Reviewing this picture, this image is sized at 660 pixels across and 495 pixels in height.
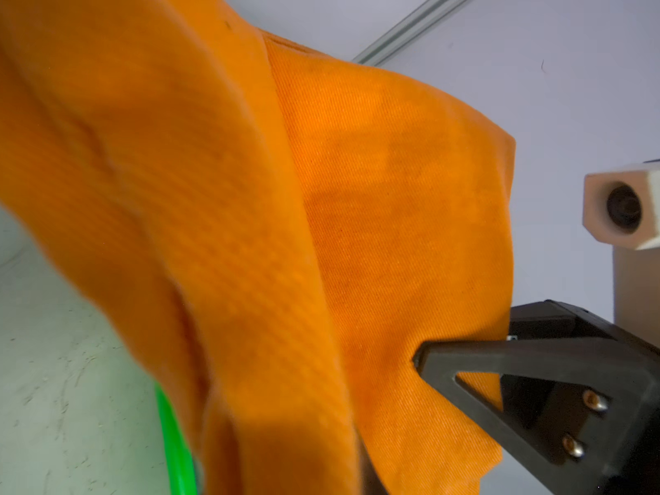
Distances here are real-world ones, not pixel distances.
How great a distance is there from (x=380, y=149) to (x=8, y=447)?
32.2 centimetres

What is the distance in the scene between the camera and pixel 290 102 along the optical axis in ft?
0.395

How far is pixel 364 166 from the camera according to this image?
14.5cm

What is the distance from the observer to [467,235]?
0.518 feet

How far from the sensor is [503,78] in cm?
49.7

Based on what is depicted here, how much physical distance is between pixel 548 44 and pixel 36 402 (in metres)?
0.751

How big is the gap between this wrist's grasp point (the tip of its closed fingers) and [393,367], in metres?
0.062

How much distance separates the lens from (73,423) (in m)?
0.212

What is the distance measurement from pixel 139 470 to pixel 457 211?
33.5 cm

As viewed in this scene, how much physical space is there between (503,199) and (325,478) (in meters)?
0.167

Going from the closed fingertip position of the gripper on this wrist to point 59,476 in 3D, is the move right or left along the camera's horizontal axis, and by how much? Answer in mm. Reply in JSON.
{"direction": "left", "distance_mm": 204}

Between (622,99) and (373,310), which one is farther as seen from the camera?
(622,99)

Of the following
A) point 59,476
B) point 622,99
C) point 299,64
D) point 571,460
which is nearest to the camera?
point 299,64

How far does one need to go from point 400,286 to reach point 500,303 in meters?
0.062

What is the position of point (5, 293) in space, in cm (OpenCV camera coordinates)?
(-25.5, 3.4, 19.3)

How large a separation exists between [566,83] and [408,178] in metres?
0.494

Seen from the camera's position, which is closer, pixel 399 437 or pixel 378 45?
pixel 399 437

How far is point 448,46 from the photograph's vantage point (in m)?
0.516

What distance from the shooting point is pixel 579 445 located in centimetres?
14.3

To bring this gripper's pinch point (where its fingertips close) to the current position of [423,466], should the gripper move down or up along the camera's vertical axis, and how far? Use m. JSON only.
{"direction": "down", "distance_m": 0.062}

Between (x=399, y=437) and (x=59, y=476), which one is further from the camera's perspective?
(x=59, y=476)

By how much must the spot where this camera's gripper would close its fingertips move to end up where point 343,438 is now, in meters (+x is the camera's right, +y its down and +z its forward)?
(0.012, -0.010, -0.034)

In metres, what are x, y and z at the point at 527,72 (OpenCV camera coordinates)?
(0.318, -0.267, 0.482)

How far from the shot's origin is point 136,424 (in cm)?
24.7

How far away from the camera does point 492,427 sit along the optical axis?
0.152m

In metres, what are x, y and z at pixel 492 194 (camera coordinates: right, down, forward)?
(0.092, -0.029, 0.169)

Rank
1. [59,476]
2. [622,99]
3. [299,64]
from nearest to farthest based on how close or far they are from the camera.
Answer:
[299,64]
[59,476]
[622,99]
